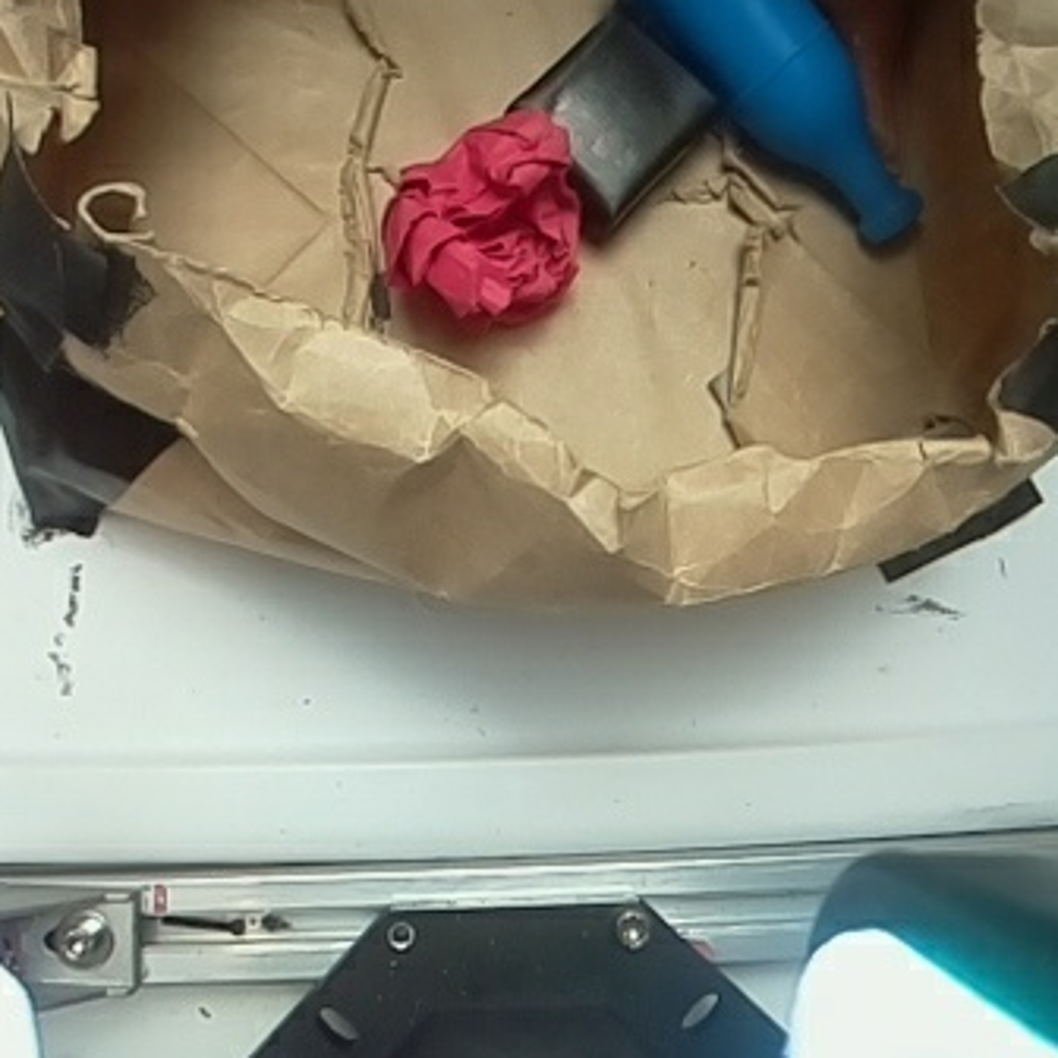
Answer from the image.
If we cropped this photo down to only its right half, would the part of the brown paper bag at pixel (162,80) still be in it? -> no
Suppose the brown paper bag at pixel (162,80) moved straight down the image without any sideways drift. Would it end up in the left half of the frame? -> yes
